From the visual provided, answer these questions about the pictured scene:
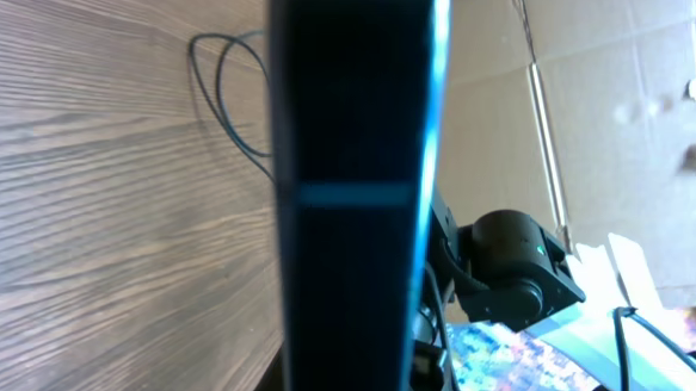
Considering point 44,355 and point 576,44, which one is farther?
point 576,44

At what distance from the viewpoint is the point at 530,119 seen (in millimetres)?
906

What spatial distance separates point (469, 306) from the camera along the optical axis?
0.28 meters

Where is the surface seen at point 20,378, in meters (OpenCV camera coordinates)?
(-0.212, 0.119, 0.242)

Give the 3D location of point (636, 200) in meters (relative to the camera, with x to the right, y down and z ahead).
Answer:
(0.642, 0.012, 0.867)

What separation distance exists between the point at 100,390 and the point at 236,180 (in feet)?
0.91

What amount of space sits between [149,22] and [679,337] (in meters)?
1.19

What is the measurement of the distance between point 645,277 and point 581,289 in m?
0.78

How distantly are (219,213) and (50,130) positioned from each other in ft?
0.64

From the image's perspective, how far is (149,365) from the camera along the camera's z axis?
330 millimetres

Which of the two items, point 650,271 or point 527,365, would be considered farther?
point 527,365

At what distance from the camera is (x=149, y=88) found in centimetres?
39.3

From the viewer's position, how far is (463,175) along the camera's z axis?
3.180ft

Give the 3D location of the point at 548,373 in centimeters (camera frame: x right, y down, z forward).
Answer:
(51.8, 46.1, 99.7)

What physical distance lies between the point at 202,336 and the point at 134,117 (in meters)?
0.23

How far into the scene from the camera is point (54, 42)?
308 millimetres

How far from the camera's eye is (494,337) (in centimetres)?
102.6

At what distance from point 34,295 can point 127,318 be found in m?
0.08

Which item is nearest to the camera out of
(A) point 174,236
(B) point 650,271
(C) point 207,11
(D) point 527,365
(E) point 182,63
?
(A) point 174,236

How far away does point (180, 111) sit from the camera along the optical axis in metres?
0.43

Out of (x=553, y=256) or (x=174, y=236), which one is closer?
(x=553, y=256)

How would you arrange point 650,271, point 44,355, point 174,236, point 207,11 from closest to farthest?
1. point 44,355
2. point 174,236
3. point 207,11
4. point 650,271

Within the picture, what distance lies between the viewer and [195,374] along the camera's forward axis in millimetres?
373
